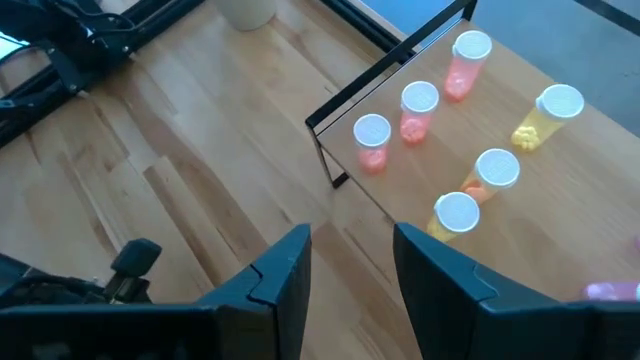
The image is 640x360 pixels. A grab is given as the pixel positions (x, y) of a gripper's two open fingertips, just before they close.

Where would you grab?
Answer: [[515, 105], [571, 141]]

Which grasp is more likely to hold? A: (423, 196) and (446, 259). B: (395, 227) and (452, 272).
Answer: A

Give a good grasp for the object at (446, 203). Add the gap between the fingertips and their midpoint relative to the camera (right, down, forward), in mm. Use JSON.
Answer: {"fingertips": [[421, 200], [475, 246]], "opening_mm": 49, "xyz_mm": [88, 31, 235]}

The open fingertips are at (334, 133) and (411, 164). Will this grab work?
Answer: Yes

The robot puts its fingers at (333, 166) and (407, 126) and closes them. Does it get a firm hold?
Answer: No

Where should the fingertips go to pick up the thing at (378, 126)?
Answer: [[342, 149], [402, 147]]

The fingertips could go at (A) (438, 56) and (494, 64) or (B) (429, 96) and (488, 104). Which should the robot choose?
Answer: A

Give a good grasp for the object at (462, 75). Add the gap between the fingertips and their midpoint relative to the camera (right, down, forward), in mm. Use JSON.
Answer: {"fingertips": [[436, 62], [493, 76]], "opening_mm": 48, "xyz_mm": [117, -95, 274]}

